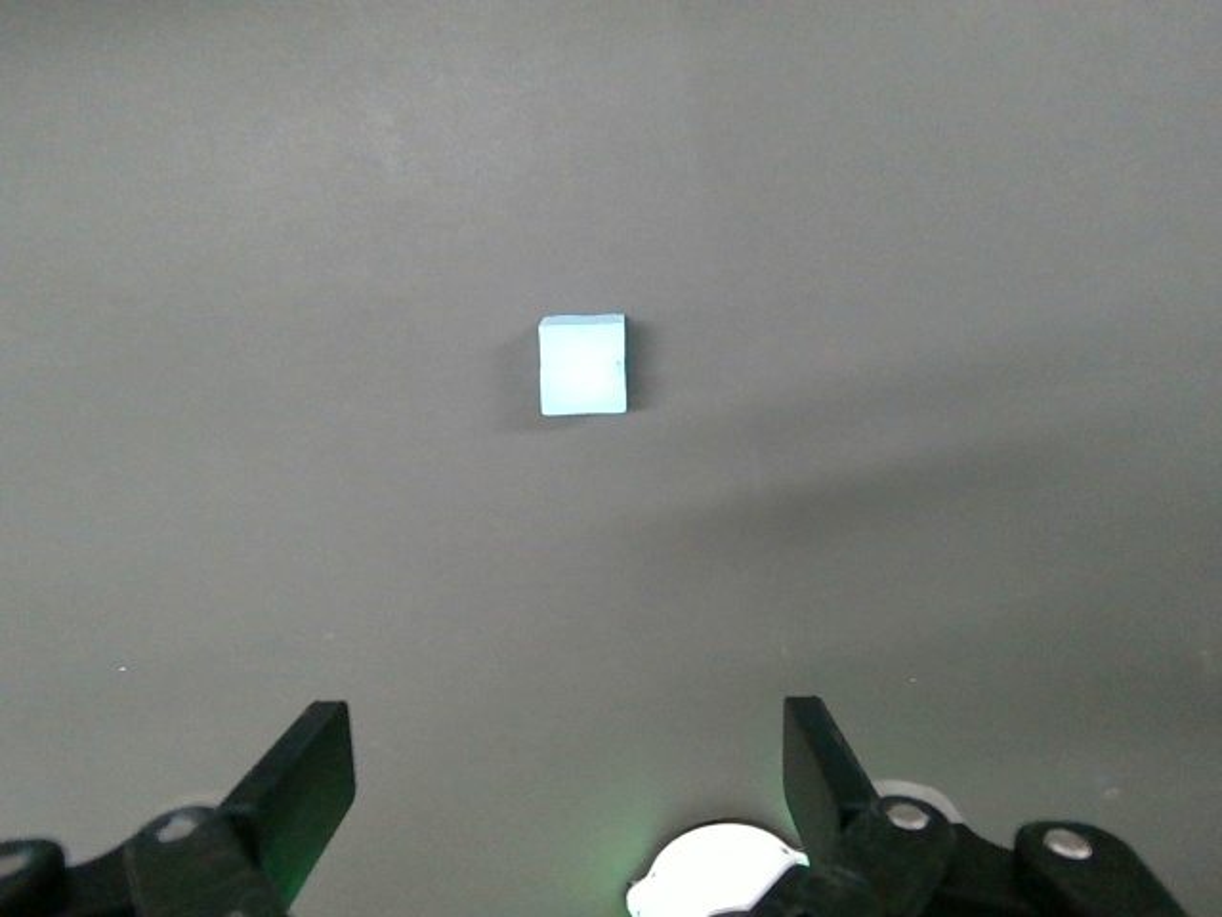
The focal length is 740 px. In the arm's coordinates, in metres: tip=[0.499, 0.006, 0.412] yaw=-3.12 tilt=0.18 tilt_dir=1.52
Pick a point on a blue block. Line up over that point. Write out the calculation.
Blue block: pixel (583, 381)
Where the gripper would land: (608, 415)
Offset right in the picture ≈ -0.016 m
Offset up in the picture ≈ 0.024 m
Picture right, in the arm's axes = (cos(yaw), sin(yaw)) = (cos(-3.12), sin(-3.12)) = (-1.000, -0.022)
Picture up, in the arm's axes = (-sin(yaw), cos(yaw)) = (0.022, -1.000)
Move = offset right · picture right + offset up · picture up = -0.016 · (-1.000, -0.022) + 0.024 · (0.022, -1.000) = (0.017, -0.024) m
New position = tip + move = (0.499, 0.006) + (0.017, -0.024) = (0.516, -0.018) m
Length of the move = √(0.017² + (-0.024)²) = 0.029 m
Lined up already (within 0.02 m)? 0.029 ≥ 0.02, so no
